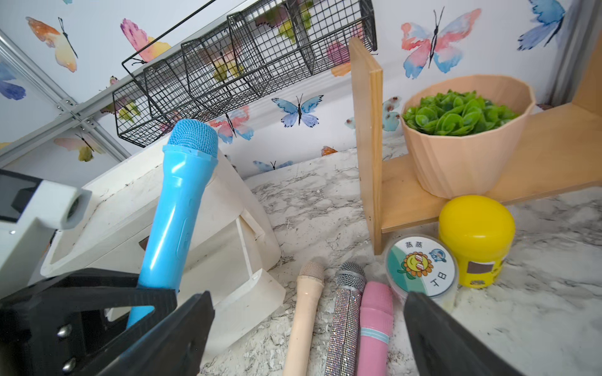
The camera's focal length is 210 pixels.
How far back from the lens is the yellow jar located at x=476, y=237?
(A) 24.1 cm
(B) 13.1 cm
(A) 24.1 cm
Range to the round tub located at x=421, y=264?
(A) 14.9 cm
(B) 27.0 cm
(B) 27.0 cm
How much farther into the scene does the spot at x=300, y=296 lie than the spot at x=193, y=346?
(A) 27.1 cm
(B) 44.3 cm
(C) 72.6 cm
(A) 27.1 cm
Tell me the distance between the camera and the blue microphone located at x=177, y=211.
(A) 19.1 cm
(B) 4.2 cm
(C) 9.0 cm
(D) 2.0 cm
(A) 19.1 cm
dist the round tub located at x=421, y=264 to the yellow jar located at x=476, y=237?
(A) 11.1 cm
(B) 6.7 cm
(B) 6.7 cm
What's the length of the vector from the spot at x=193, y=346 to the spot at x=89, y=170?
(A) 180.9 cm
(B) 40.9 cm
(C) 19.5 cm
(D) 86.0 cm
(D) 86.0 cm
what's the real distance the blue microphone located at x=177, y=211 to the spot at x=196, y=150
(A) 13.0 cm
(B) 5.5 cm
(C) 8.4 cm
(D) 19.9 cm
(B) 5.5 cm
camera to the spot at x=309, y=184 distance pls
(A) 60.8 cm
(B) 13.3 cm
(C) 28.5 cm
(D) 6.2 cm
(A) 60.8 cm
